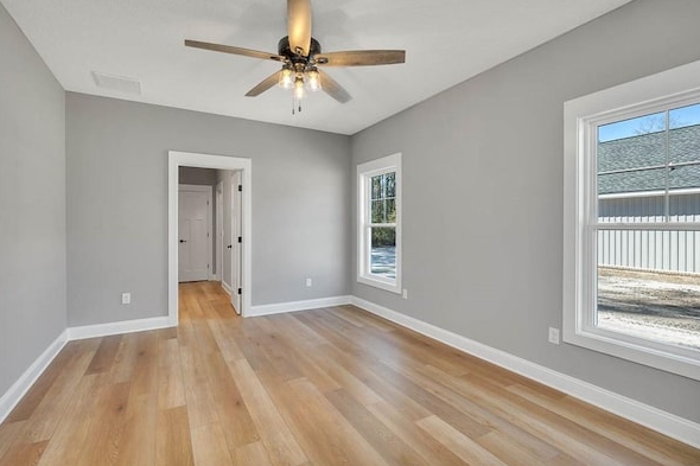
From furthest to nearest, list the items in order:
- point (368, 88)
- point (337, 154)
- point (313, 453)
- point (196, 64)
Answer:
point (337, 154)
point (368, 88)
point (196, 64)
point (313, 453)

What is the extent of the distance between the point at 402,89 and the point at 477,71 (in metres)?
0.73

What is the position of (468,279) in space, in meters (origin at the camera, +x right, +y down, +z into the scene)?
(1.15, 0.45, 3.31)

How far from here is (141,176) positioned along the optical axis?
383 cm

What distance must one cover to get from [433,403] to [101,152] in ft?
13.6

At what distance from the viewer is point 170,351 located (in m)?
3.21

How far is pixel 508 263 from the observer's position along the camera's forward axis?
293cm

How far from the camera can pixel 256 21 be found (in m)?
2.27

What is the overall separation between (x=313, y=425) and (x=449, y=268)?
2085 mm

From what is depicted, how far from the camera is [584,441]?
1.97 metres

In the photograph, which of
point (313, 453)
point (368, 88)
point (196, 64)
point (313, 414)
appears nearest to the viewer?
point (313, 453)

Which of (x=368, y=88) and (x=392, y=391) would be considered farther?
(x=368, y=88)

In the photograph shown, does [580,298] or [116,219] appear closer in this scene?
[580,298]

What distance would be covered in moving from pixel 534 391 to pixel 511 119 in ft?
7.12

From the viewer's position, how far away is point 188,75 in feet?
10.1

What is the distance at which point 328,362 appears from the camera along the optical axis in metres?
3.03

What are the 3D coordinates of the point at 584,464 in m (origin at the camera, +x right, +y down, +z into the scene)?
(1.21, 1.20, 1.79)

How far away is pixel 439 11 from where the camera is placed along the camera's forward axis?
222cm

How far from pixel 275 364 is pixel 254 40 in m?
2.68

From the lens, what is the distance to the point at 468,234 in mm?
3314

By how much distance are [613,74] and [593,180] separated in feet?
2.29

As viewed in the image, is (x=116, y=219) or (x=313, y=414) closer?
(x=313, y=414)

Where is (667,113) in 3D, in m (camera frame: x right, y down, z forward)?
(1.94, -0.74, 2.12)
